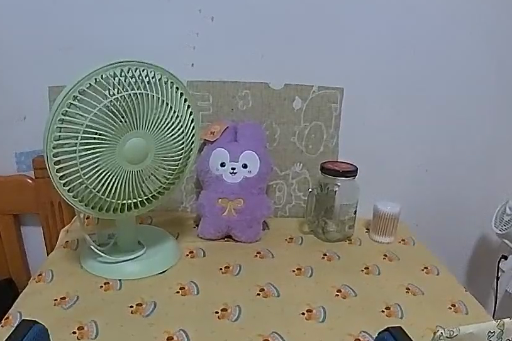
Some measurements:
Prompt: Held up as a printed transparency and seen from its reverse side, which side of the green desk fan would the purple plush bunny be on, left or right?
Response: Left

Prompt: A puck slides from the green desk fan horizontally toward the left border of the image. Will it go over the image's central vertical line?
Response: No

Prompt: Would the purple plush bunny lead if the purple plush bunny and the green desk fan got reeled in toward the camera together?
Response: No

Prompt: If the arm drove the camera straight at either of the green desk fan or the purple plush bunny at the same speed, which would leave less time to stop before impact?
Response: The green desk fan

